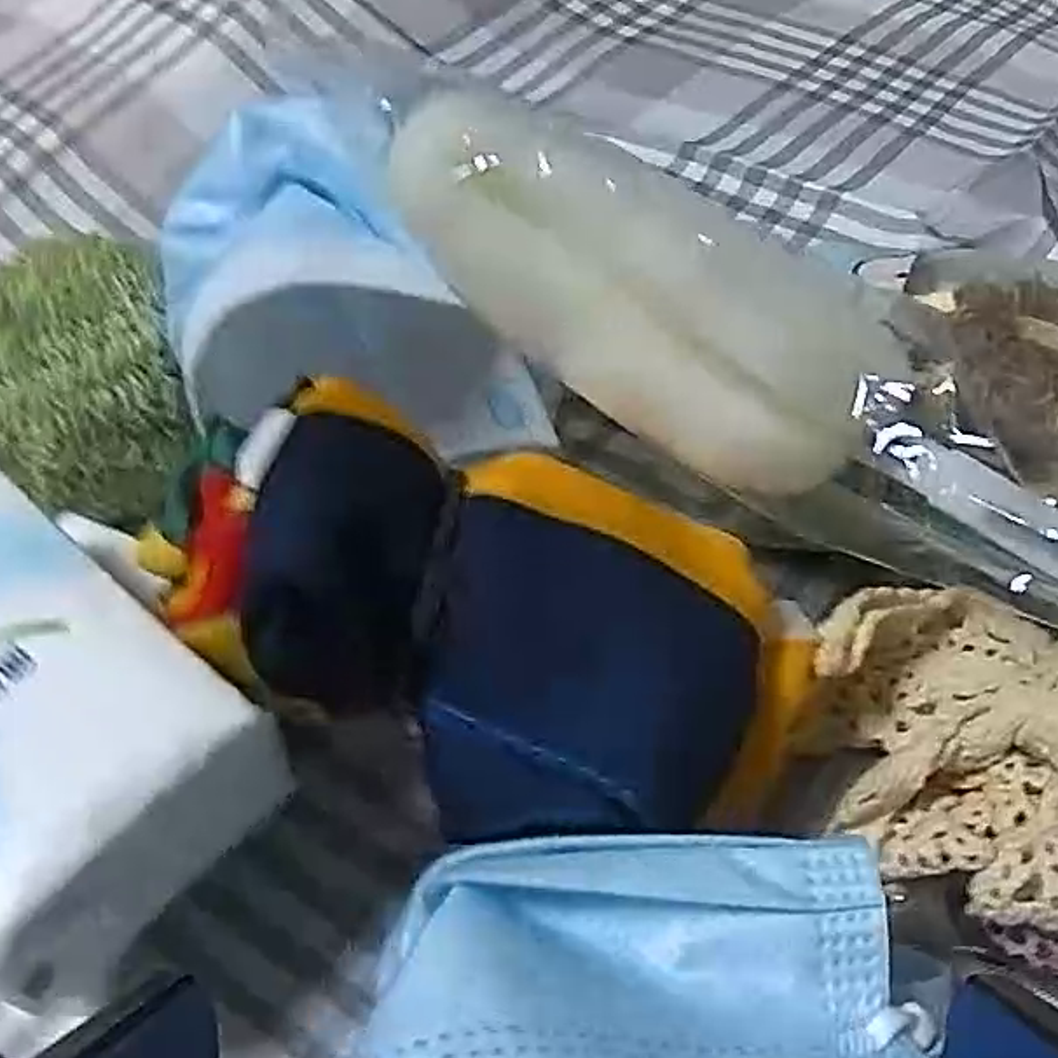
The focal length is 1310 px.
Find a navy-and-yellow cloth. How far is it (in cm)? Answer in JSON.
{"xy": [561, 641], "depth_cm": 17.4}
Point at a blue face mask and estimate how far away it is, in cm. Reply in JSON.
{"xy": [631, 1025], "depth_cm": 12.5}
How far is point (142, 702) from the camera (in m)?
0.160
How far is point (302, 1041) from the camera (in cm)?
18.5
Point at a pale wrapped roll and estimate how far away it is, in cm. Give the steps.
Location: (648, 292)
Endpoints: (572, 391), (684, 186)
Apparent size = sqrt((684 - 572)^2 + (391 - 186)^2) = 234 px
Real size ≈ 3.5 cm
Distance = focal length * real size / apparent size = 1310 * 3.5 / 234 = 19.6 cm
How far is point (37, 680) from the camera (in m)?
0.160
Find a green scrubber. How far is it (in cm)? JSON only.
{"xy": [63, 379], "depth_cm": 21.4}
